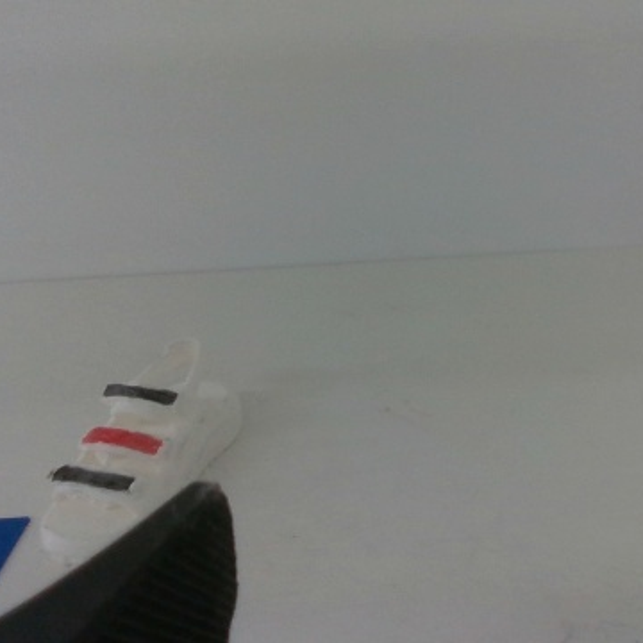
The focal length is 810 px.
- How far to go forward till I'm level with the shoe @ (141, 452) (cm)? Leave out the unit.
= 23.4
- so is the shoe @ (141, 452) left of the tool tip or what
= yes
